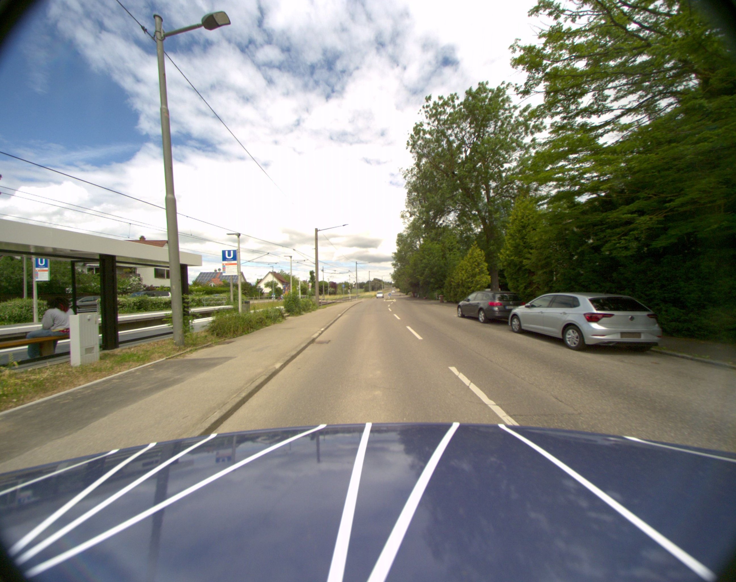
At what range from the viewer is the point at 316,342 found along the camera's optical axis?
29.0 feet

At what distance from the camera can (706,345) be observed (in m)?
6.78

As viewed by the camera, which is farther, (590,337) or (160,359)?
(160,359)

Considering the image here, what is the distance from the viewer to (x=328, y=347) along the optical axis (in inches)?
320

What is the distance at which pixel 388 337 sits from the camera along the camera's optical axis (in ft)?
30.2

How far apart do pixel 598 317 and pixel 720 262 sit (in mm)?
4546

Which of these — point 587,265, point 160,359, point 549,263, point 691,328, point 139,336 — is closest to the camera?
point 160,359

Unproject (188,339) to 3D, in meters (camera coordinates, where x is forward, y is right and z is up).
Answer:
(7.85, -5.50, -1.39)

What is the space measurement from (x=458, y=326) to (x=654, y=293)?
6.16 meters

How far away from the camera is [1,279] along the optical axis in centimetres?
1900

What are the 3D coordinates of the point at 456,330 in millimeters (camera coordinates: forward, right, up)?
(10229, 3454, -1445)

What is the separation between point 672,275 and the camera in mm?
7353

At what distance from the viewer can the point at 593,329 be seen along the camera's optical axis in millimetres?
5919

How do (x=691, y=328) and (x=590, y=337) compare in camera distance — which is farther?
(x=691, y=328)

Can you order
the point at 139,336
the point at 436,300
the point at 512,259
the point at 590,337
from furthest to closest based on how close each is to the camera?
the point at 436,300, the point at 512,259, the point at 139,336, the point at 590,337

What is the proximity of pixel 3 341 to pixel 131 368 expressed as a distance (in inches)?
457

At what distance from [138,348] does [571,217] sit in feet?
45.2

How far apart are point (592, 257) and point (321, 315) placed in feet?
47.9

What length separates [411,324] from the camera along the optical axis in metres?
12.4

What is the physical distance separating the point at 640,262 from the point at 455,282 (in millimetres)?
19608

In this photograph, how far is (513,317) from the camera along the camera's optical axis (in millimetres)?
9219

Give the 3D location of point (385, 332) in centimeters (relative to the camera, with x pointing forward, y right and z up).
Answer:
(1041, 64, -153)

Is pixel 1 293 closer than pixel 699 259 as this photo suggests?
No
